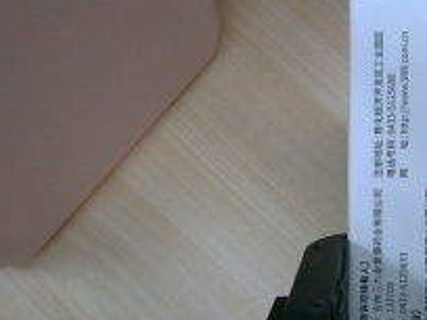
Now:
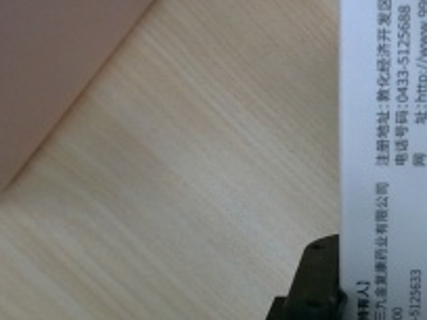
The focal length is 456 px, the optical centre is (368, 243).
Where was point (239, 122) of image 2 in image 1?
[243, 191]
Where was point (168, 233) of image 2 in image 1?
[177, 289]
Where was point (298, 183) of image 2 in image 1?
[293, 241]
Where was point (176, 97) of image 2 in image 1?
[191, 172]
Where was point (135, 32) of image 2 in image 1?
[159, 122]
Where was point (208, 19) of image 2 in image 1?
[220, 110]
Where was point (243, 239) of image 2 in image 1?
[245, 293]
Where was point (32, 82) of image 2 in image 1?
[75, 159]
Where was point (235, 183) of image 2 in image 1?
[238, 242]
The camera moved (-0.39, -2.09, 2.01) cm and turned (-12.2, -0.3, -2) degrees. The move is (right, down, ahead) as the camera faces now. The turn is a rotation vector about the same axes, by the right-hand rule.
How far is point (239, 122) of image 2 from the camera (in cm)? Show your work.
In image 1: (243, 191)
Lens distortion: small
With the camera's turn undone = (243, 191) rotated by (12.2, 0.3, 2) degrees = (243, 84)
Parallax in y = 84 − 122 = -38 px
Pixels from centre = 84 − 243 = -159 px
Depth = (focal length × move down − pixels from centre × move ahead) ÷ parallax = (456 × (-2.09) − (-159) × 2.01) ÷ (-38) = (-953.04 − (-319.59)) ÷ (-38) = -633.45 ÷ (-38) = 16.7 cm
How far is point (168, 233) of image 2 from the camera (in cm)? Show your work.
In image 1: (177, 289)
Lens distortion: small
With the camera's turn undone = (177, 289) rotated by (12.2, 0.3, 2) degrees = (179, 185)
Parallax in y = 185 − 233 = -48 px
Pixels from centre = 185 − 243 = -58 px
Depth = (focal length × move down − pixels from centre × move ahead) ÷ parallax = (456 × (-2.09) − (-58) × 2.01) ÷ (-48) = (-953.04 − (-116.58)) ÷ (-48) = -836.46 ÷ (-48) = 17.4 cm
